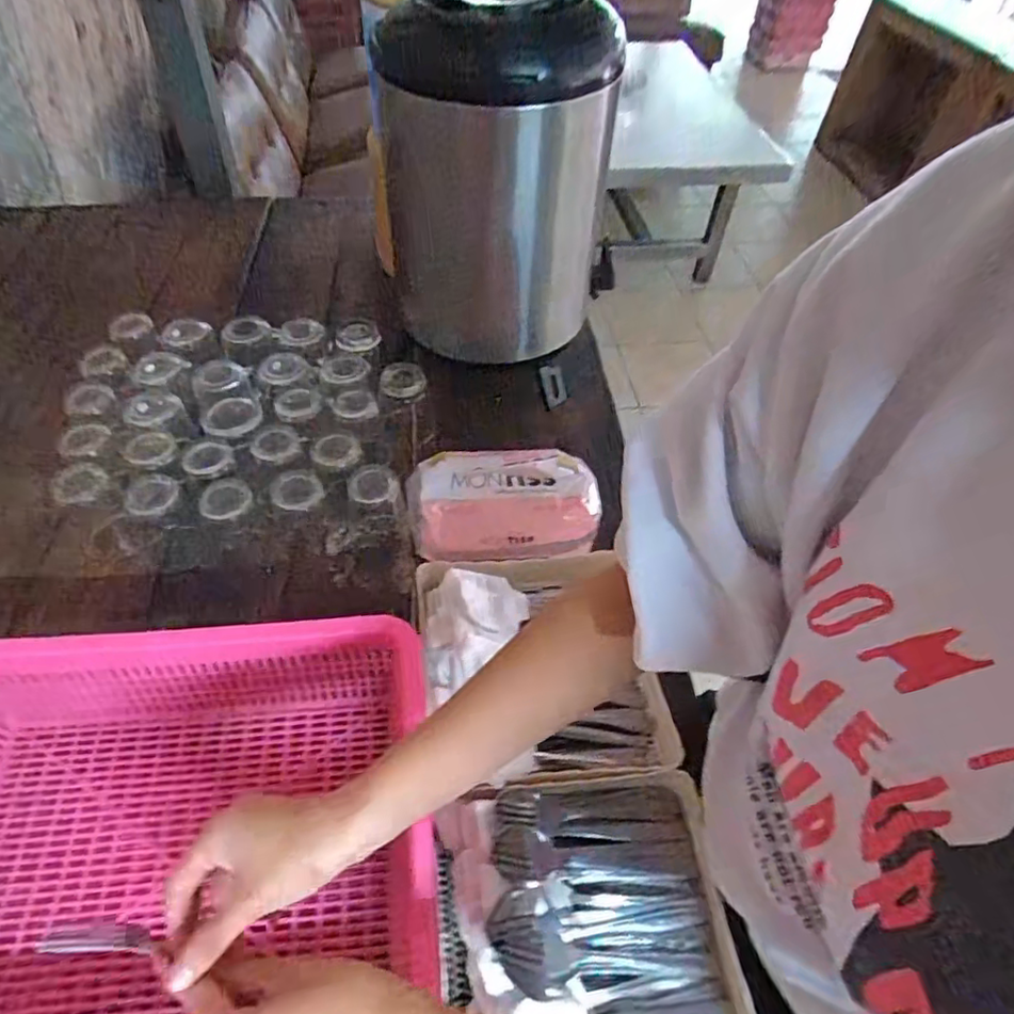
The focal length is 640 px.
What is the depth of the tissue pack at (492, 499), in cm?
69.1
